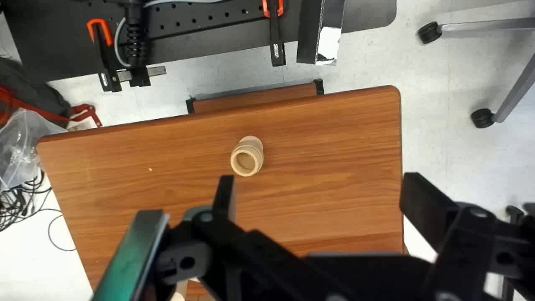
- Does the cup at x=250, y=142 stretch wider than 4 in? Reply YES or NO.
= NO.
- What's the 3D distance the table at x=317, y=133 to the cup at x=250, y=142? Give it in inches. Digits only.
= 4.2
